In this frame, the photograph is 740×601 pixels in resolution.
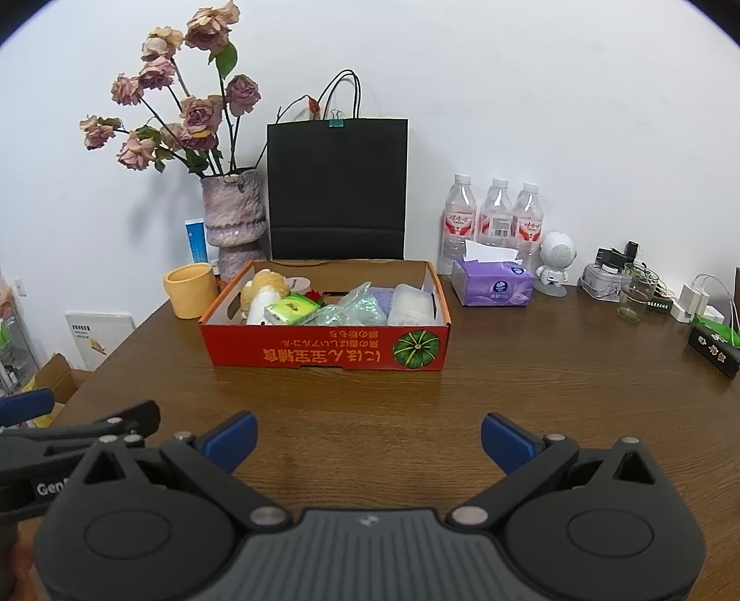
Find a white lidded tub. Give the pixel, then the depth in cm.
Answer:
[410, 303], 49.7 cm

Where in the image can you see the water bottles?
[495,215]

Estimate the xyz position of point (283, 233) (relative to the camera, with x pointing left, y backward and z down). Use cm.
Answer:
(16.3, -61.4, -18.9)

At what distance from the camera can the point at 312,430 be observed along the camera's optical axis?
36.2cm

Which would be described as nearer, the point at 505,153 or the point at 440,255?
the point at 505,153

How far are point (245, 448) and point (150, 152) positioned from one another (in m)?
0.596

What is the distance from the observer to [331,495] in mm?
292

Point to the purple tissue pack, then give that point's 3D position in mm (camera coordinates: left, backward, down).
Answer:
[493, 287], at (-219, -585, -83)

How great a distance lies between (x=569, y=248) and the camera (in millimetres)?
615

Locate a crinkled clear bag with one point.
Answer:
(356,308)

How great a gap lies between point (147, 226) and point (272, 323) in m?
0.613

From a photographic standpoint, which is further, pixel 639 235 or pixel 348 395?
pixel 639 235

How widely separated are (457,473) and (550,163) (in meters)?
0.643

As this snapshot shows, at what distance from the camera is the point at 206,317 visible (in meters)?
0.435

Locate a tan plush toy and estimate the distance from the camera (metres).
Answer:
[266,285], 0.490 metres

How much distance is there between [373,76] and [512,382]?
0.613 meters

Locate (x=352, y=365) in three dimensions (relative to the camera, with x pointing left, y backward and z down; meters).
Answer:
(0.024, -0.447, 0.042)

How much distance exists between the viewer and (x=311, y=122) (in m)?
0.508

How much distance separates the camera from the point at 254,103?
45.7cm

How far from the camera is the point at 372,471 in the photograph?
1.041 ft

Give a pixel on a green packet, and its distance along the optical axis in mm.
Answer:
(294, 308), 466 mm

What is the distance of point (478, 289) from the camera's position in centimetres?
58.8

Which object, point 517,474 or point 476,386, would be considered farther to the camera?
point 476,386
